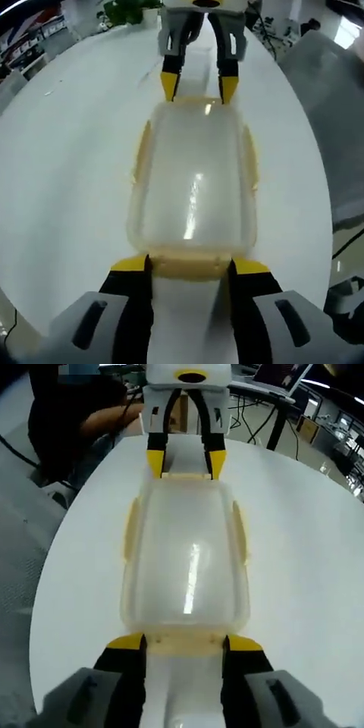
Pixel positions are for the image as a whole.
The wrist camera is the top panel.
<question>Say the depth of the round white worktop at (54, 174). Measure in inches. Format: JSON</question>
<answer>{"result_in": 6.5}</answer>
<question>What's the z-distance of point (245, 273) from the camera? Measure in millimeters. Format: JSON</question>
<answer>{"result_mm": 77}</answer>
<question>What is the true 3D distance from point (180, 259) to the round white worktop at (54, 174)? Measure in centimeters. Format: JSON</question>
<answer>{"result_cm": 19.0}</answer>
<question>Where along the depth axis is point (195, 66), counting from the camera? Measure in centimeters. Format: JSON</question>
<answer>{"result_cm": 25.6}</answer>
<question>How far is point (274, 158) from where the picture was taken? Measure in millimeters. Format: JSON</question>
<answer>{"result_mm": 164}</answer>
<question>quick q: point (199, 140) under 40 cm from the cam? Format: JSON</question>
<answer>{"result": true}</answer>
